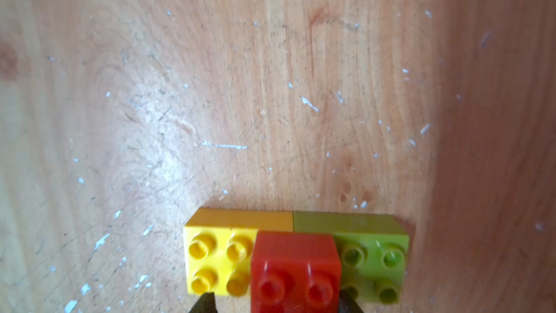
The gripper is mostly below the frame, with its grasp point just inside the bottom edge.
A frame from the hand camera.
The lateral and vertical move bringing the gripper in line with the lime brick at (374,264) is 4.2 cm right and 0.6 cm up.
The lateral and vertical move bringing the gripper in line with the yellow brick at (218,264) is 2.6 cm left and 0.4 cm up.
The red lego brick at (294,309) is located 0.9 cm from the end effector's fingertips.
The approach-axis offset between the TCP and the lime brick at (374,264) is 1.5 cm.
